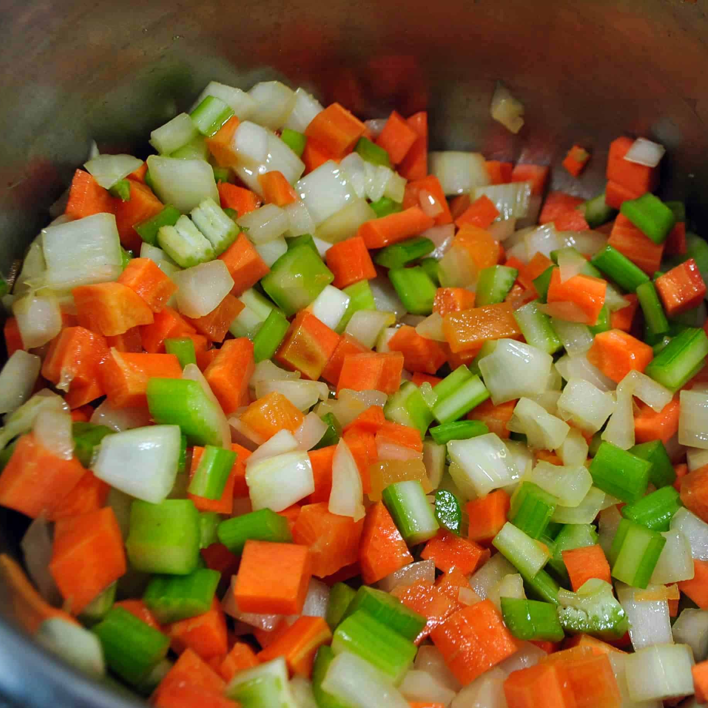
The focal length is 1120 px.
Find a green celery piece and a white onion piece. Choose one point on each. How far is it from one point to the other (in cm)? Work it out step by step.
Green celery piece: at (387, 612), depth ≈ 23.4 cm
White onion piece: at (140, 461), depth ≈ 23.0 cm
Offset across the image ≈ 6.0 cm
Depth offset = 23.4 − 23.0 = 0.4 cm
Straight-line distance = √(offset across the image² + depth offset²) = √(6.0² + 0.4²) = 6.0 cm
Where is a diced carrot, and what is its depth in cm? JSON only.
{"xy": [87, 556], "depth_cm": 21.9}
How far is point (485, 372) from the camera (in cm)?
27.4
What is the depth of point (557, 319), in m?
0.286
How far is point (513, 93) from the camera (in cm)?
31.7
